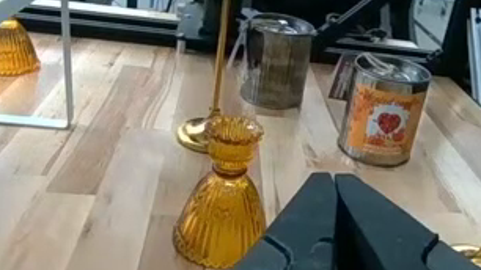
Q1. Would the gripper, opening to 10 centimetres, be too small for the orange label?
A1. no

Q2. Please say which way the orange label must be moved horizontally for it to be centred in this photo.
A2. left

